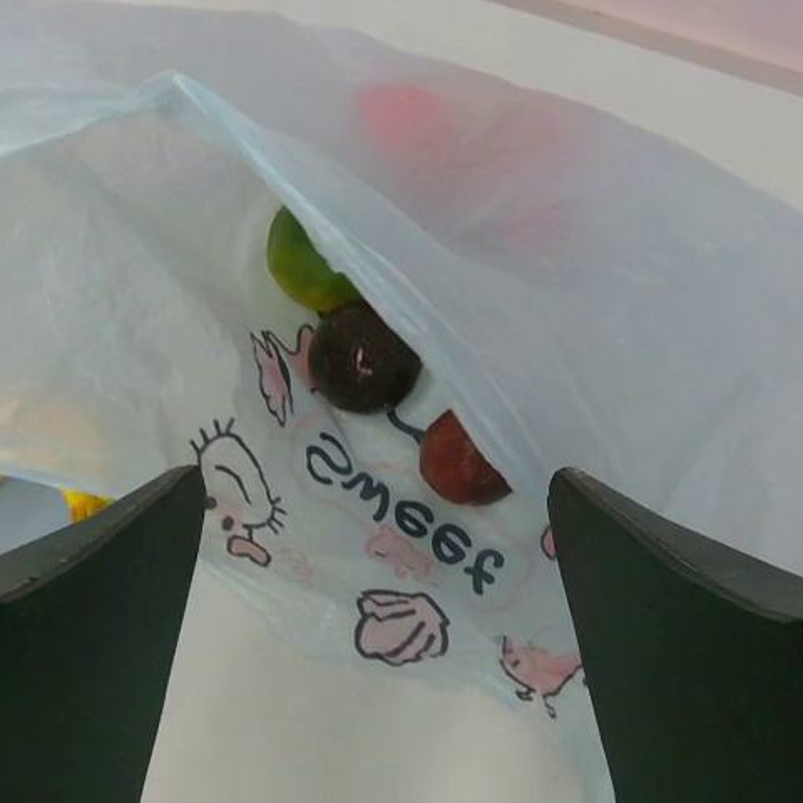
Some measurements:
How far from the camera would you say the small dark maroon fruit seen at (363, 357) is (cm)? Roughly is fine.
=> ~35 centimeters
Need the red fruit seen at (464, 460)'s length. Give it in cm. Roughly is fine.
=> ~5 centimeters
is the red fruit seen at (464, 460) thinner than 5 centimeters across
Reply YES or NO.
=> YES
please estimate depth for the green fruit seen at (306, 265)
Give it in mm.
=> ~379 millimeters
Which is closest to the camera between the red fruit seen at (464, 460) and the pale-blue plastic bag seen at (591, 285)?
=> The red fruit
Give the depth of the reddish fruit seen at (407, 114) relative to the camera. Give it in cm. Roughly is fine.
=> ~46 centimeters
